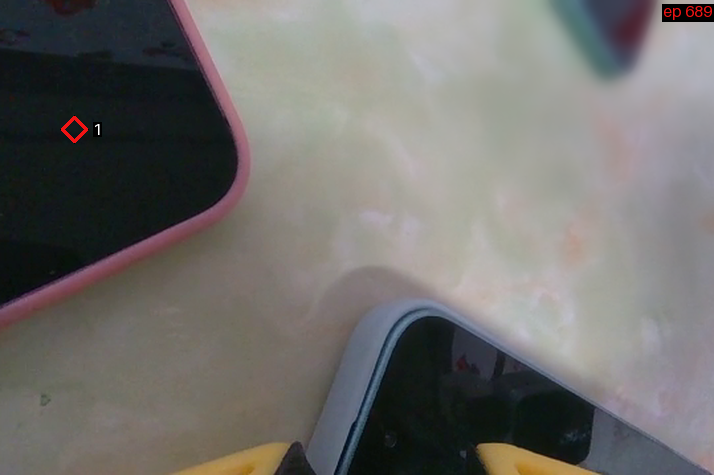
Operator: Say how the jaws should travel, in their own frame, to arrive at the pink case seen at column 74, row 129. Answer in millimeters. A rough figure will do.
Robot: left: 46; up: 54; forward: 7
